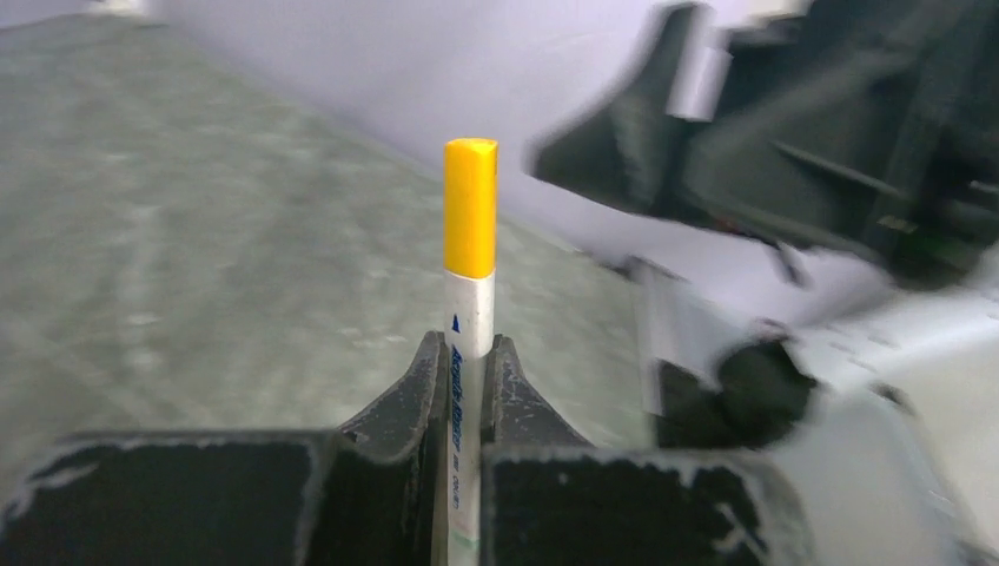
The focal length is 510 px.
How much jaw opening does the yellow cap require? Something like 1.1 cm.
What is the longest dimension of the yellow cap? close to 3.0 cm
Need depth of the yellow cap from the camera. That's 10.6 cm.
